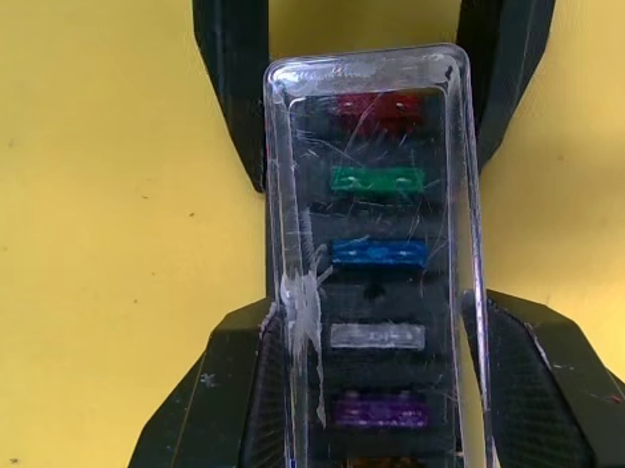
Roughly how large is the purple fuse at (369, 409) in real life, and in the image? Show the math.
Physical span ≈ 1.8 cm
Edge pixels: (334, 409), (427, 411)
Span in the image = √((427 - 334)² + (411 - 409)²) = 93 px
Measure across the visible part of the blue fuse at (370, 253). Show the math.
Physical span ≈ 1.8 cm
Edge pixels: (331, 253), (427, 253)
Span in the image = 427 - 331 = 96 px
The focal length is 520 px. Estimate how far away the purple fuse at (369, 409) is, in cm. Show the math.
Depth = focal length × physical span / span in the image = 520 × 1.8 / 93 = 10.1 cm
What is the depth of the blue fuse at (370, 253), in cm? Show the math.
Depth = focal length × physical span / span in the image = 520 × 1.8 / 96 = 9.8 cm
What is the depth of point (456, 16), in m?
0.134
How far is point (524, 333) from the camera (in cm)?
7.6
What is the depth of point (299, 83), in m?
0.097
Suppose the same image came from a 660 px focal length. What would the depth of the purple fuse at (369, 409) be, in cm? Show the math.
Depth = focal length × physical span / span in the image = 660 × 1.8 / 93 = 12.8 cm
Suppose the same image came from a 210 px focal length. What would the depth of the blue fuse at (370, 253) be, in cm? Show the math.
Depth = focal length × physical span / span in the image = 210 × 1.8 / 96 = 3.9 cm
